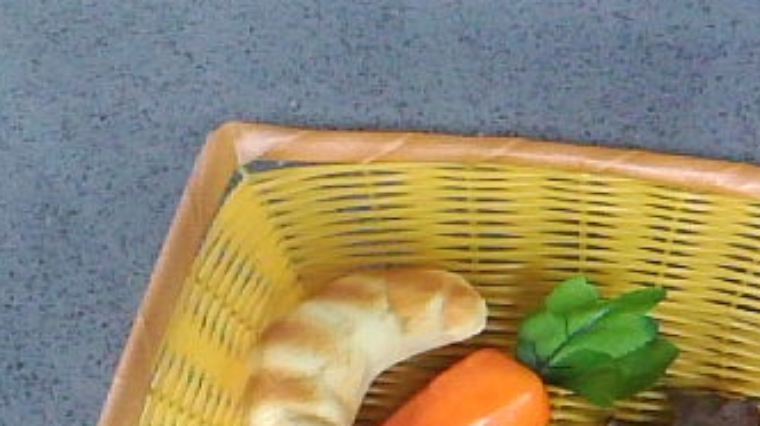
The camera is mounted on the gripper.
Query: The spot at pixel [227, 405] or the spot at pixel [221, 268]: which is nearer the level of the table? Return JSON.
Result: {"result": "spot at pixel [227, 405]"}
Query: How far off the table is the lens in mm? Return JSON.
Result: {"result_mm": 441}
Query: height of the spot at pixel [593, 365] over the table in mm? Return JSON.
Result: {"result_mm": 30}
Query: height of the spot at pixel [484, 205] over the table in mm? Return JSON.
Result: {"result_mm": 46}
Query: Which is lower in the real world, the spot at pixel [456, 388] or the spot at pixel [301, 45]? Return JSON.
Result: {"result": "spot at pixel [301, 45]"}
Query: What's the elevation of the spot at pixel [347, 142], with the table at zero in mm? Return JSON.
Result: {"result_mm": 67}
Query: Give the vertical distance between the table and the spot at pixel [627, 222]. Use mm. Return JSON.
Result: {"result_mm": 42}
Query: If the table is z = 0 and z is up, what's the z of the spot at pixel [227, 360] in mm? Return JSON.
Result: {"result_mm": 37}
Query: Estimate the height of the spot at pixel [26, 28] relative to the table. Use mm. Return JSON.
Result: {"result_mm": 0}
